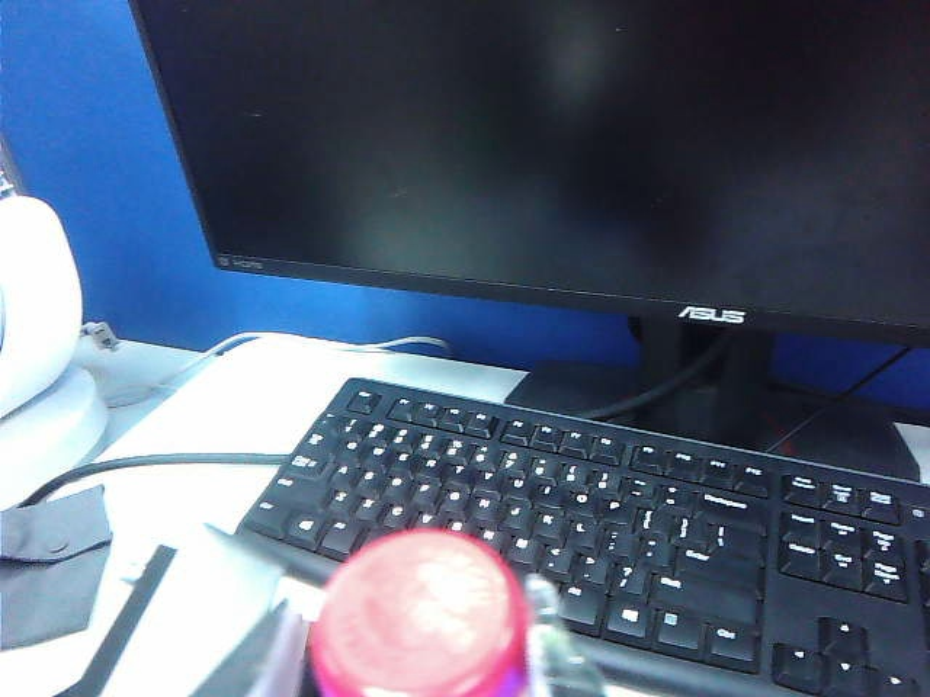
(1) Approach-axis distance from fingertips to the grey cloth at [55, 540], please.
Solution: 0.200 m
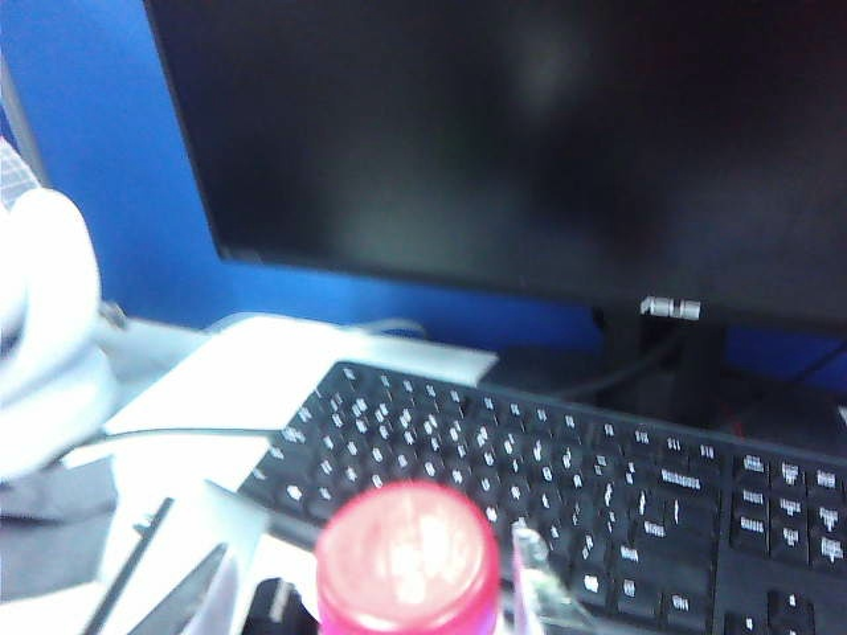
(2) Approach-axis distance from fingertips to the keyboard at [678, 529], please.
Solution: 0.164 m
